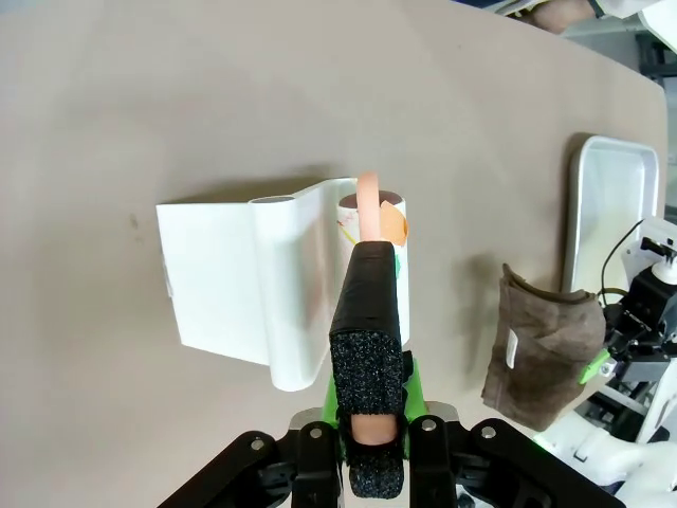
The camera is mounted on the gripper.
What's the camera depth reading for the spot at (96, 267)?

Roughly 0.229 metres

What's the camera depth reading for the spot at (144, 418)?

Roughly 0.268 metres

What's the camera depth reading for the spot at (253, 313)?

Roughly 0.222 metres

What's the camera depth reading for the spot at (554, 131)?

Roughly 0.380 metres

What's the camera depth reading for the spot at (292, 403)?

Roughly 0.323 metres

